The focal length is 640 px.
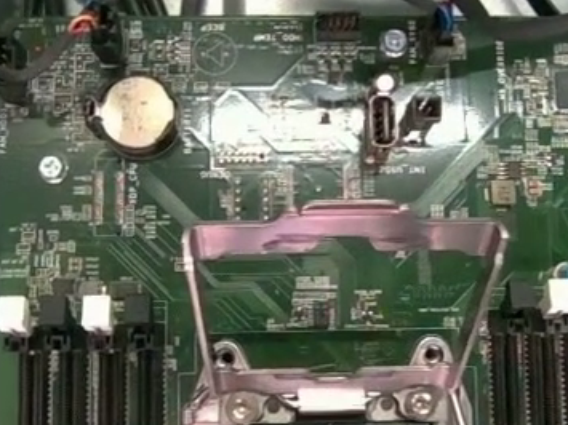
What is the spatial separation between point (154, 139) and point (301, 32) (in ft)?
0.171

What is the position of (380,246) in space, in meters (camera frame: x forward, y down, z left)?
(0.175, 0.010, -0.027)

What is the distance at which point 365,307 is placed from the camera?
6.71 inches

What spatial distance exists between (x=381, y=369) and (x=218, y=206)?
0.205ft

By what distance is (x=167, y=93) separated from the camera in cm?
17.5

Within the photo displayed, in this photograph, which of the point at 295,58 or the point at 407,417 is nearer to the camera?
the point at 407,417

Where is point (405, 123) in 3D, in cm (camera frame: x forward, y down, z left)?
(17.9, -2.4, -3.4)

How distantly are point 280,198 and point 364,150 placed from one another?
0.088 ft

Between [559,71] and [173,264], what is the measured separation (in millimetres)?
122

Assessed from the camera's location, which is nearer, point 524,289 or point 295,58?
point 524,289

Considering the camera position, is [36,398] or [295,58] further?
[295,58]

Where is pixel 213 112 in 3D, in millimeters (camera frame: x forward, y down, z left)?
(181, -27, 19)

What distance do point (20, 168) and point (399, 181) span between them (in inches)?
4.09

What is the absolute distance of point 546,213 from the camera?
0.175 metres

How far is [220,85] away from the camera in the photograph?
0.182 meters

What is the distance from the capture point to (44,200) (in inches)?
6.92

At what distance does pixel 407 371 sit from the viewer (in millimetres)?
165

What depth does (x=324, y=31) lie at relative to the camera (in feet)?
0.595

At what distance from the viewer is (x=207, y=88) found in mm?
182

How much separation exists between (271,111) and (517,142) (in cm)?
7.0

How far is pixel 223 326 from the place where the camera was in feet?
0.556
